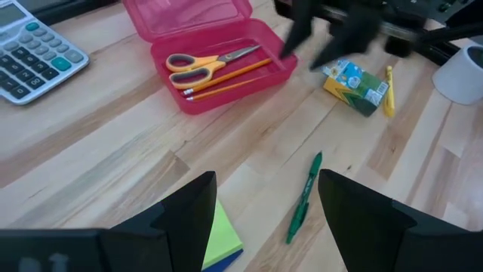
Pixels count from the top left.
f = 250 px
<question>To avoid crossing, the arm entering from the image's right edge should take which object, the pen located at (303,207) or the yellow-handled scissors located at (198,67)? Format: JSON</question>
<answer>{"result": "the pen"}</answer>
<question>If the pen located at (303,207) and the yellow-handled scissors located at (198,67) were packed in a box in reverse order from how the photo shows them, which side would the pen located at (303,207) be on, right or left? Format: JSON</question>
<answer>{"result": "left"}</answer>
